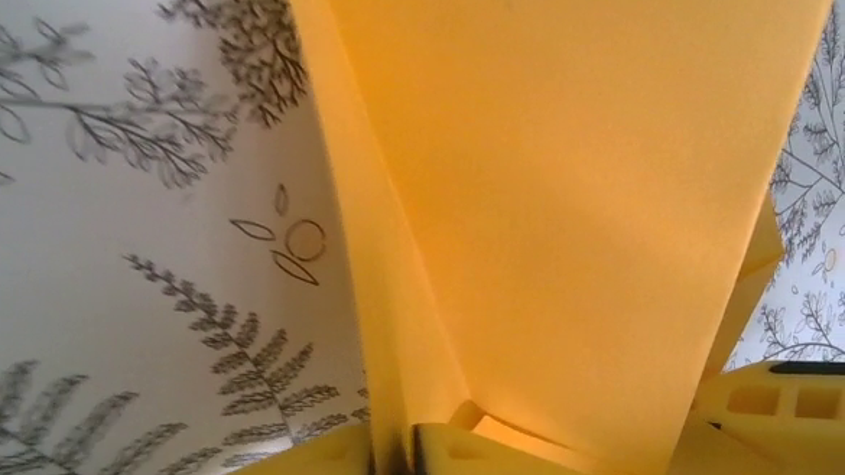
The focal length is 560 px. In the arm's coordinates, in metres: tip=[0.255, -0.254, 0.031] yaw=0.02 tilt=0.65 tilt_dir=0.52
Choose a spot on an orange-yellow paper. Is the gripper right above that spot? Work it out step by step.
Orange-yellow paper: at (558, 85)
Where the gripper would land: (398, 447)
Offset right in the picture ≈ 0.024 m
Offset up in the picture ≈ 0.059 m
Picture right, in the arm's axes = (cos(yaw), sin(yaw)) = (cos(0.02), sin(0.02)) = (1.000, 0.020)
Picture up, in the arm's axes = (-sin(yaw), cos(yaw)) = (-0.020, 1.000)
Move = offset right · picture right + offset up · picture up = 0.024 · (1.000, 0.020) + 0.059 · (-0.020, 1.000) = (0.023, 0.059) m
Goal = tip + move = (0.255, -0.254) + (0.023, 0.059) = (0.278, -0.195) m
Length of the move = √(0.023² + 0.059²) = 0.063 m
Lined up (within 0.02 m)? 0.063 ≥ 0.02, so no
